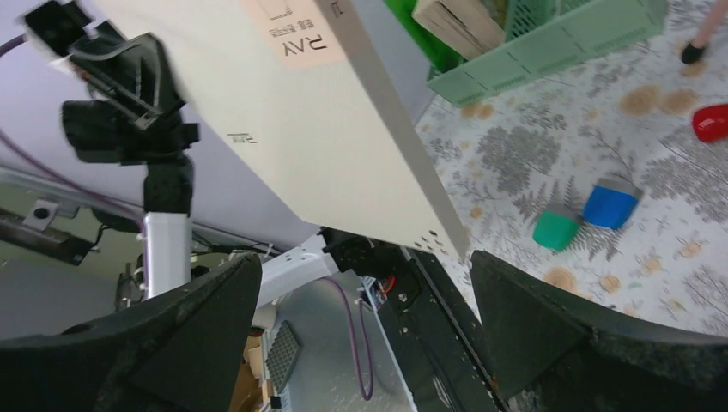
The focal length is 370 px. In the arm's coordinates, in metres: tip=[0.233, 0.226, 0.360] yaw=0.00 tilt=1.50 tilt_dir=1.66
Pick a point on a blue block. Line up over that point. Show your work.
Blue block: pixel (615, 196)
Going straight down, the gripper lands at: (683, 364)
Gap right in the picture ≈ 0.011 m (measured in the arm's xy plane; from this camera angle, the point appears left of the landing spot)
Gap up in the picture ≈ 0.167 m
Picture right, in the arm's axes = (cos(yaw), sin(yaw)) = (cos(0.00), sin(0.00)) = (1.000, 0.000)
Picture up, in the arm's axes = (-sin(yaw), cos(yaw)) = (0.000, 1.000)
Move = gap right × picture right + gap up × picture up = 0.011 × (1.000, 0.000) + 0.167 × (0.000, 1.000) = (0.011, 0.167) m
Target = tip + move = (0.233, 0.226) + (0.011, 0.167) = (0.244, 0.393) m
Length of the move = √(0.011² + 0.167²) = 0.167 m
Lined up before the move (within 0.02 m)? 0.167 ≥ 0.02, so no
